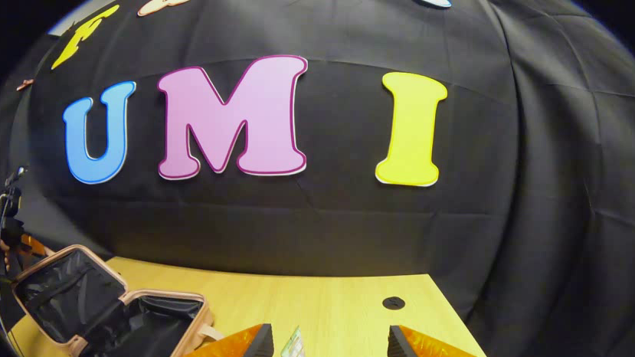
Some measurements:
Pixel [178, 115] from pixel [293, 193], distance?
A: 556 millimeters B: 351 millimeters C: 880 millimeters D: 1394 millimeters
=> B
depth of pixel [293, 193]
A: 551 millimeters B: 1005 millimeters C: 1833 millimeters D: 3343 millimeters
=> A
How far from the camera would you say pixel [362, 289] is?
A: 257 millimeters B: 560 millimeters C: 118 millimeters
=> B
From where this photo was taken, how far away is pixel [353, 48]?
A: 960 millimeters B: 498 millimeters
=> B
